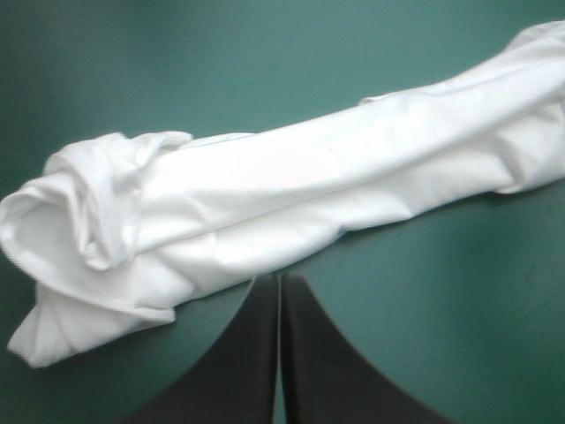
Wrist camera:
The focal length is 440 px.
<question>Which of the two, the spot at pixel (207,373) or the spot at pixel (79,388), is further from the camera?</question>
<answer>The spot at pixel (79,388), by depth.</answer>
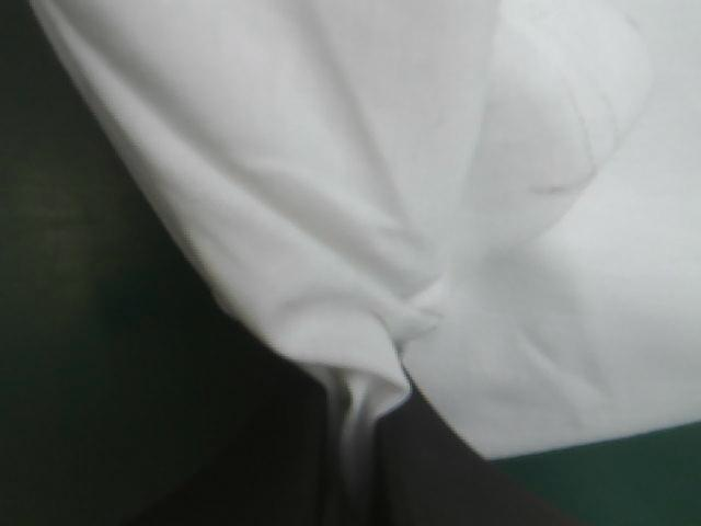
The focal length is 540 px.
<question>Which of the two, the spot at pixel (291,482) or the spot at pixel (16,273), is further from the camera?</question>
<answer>The spot at pixel (16,273), by depth.</answer>
